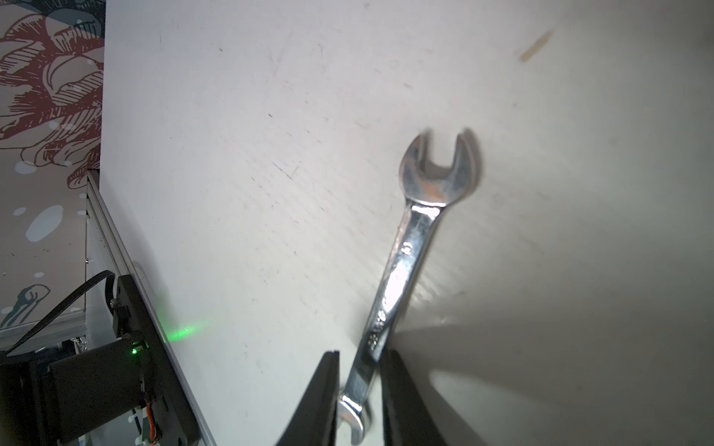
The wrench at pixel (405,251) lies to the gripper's right.
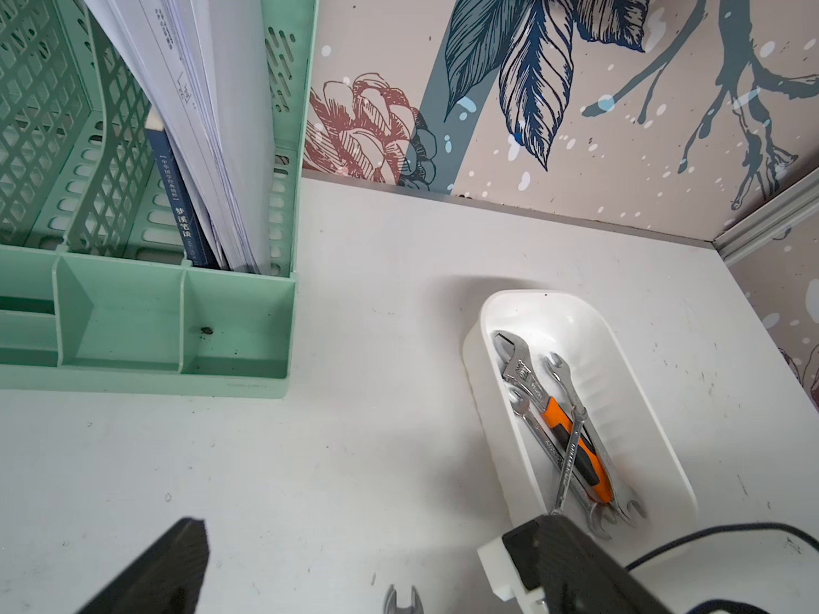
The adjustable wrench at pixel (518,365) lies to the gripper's right.
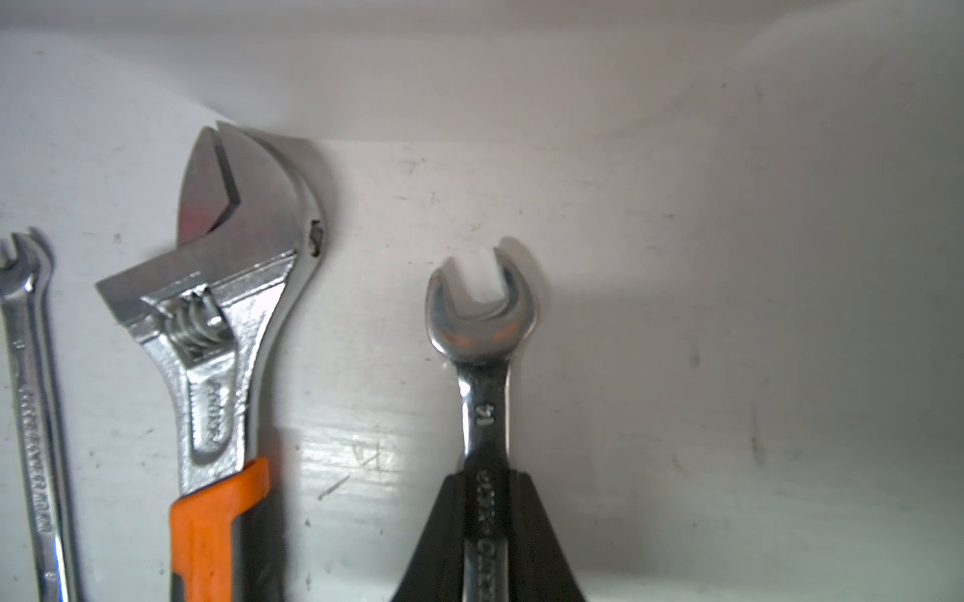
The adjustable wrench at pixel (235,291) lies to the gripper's left.
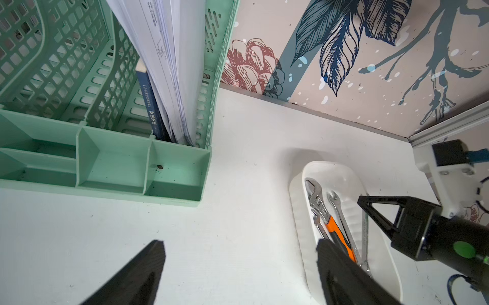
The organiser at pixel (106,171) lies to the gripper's left.
